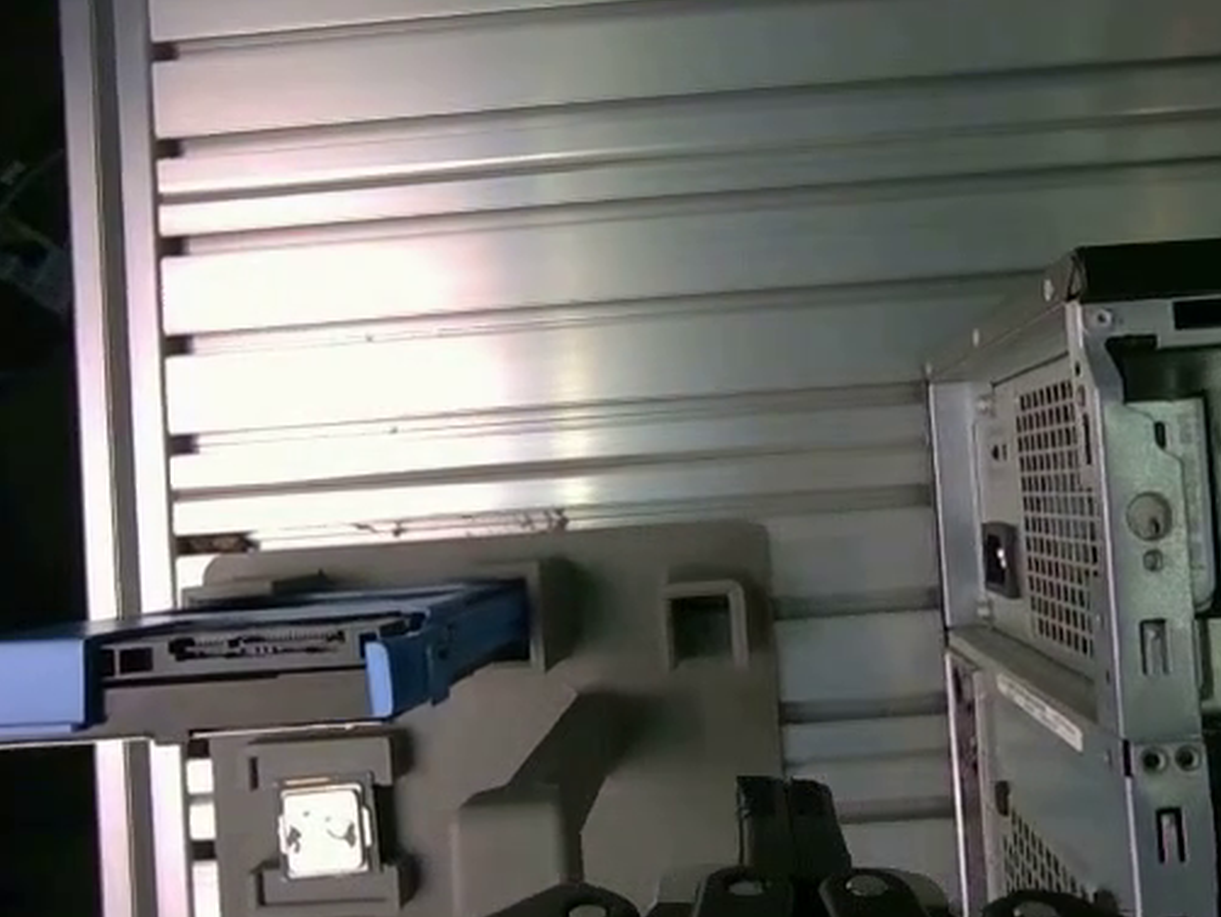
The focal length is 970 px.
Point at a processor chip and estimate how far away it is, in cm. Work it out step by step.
Position in the image: (322, 816)
Edge pixels: (278, 829), (370, 829)
Size in pixels = 370 − 278 = 92 px
Physical size ≈ 3.4 cm
Distance = focal length × physical size / size in pixels = 970 × 3.4 / 92 = 35.8 cm
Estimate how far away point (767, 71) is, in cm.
37.9
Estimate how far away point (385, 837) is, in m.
0.36
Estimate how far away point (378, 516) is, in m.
0.38
